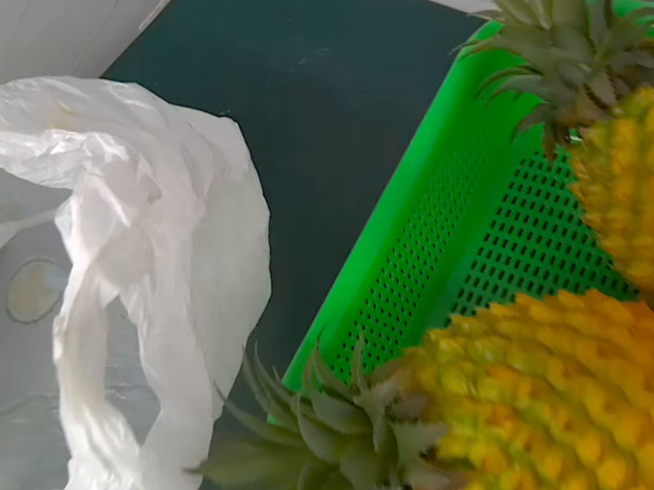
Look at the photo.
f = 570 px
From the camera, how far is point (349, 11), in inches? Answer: Maybe 24.4 in.
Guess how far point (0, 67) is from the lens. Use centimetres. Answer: Around 57.3 cm.
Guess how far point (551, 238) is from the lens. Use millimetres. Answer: Depth: 421 mm.
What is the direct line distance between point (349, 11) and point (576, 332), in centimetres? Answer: About 44.0 cm, straight-line.
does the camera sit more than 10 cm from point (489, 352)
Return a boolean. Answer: True
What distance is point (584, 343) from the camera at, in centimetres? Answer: Somewhere near 27.8 cm.
